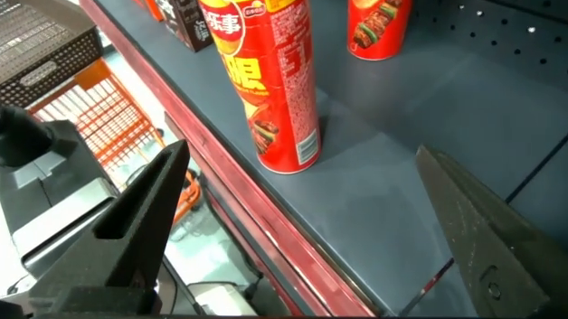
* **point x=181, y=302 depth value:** 14.3 in
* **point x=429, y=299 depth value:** 8.5 in
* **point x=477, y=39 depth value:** 13.3 in
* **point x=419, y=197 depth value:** 10.2 in
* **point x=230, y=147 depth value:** 13.4 in
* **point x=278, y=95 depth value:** 8.7 in
